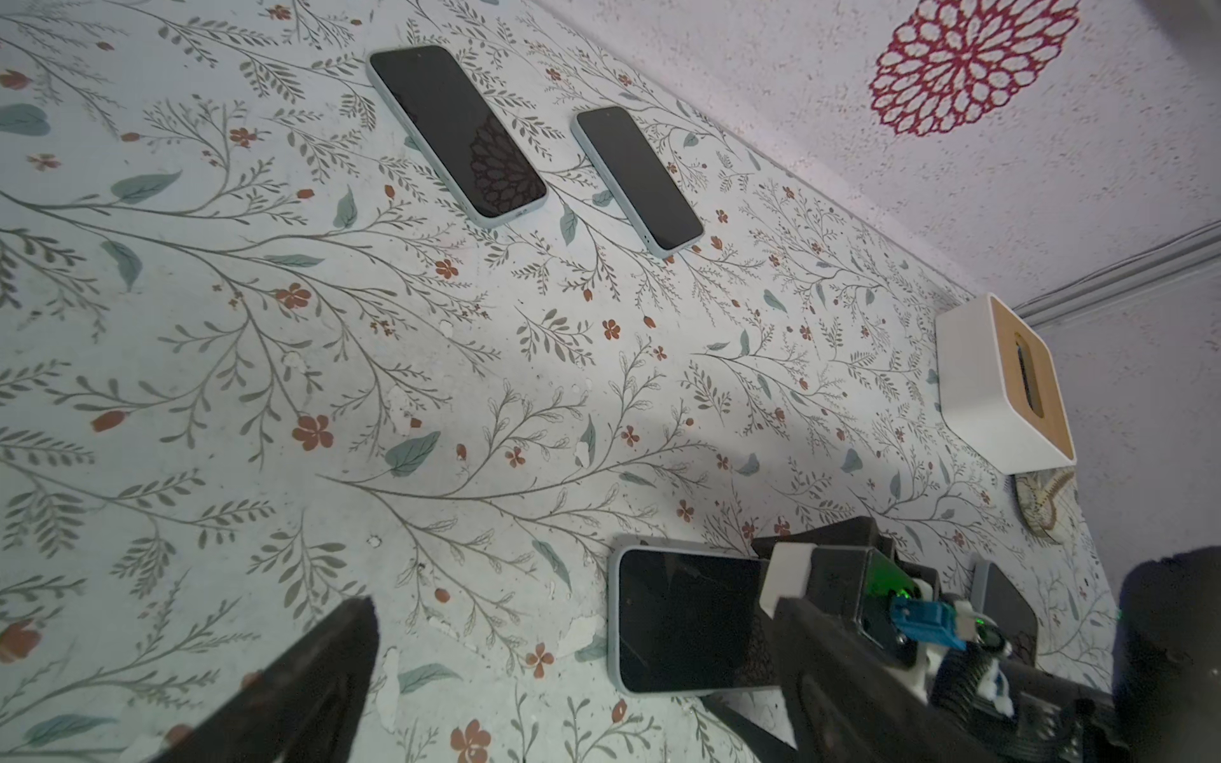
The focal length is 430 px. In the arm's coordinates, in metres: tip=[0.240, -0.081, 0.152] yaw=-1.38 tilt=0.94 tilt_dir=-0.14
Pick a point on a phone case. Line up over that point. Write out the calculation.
Phone case: at (481, 220)
Where the gripper would land: (448, 596)
Gap right in the image: about -0.002 m
Gap up in the image: about 0.230 m
Image right, in the arm's axes = (cos(yaw), sin(yaw)) = (cos(-1.38), sin(-1.38)) = (0.190, -0.982)
Image up, in the arm's axes = (-sin(yaw), cos(yaw)) = (0.982, 0.190)
Move = gap right * image right + gap up * image up = -0.002 * (0.190, -0.982) + 0.230 * (0.982, 0.190) = (0.225, 0.046) m
Goal = tip + move = (0.240, -0.081) + (0.225, 0.046) = (0.465, -0.035) m
Distance to move = sqrt(0.225^2 + 0.046^2) = 0.230 m
Lined up before moving (within 0.02 m)? 0.230 >= 0.02, so no
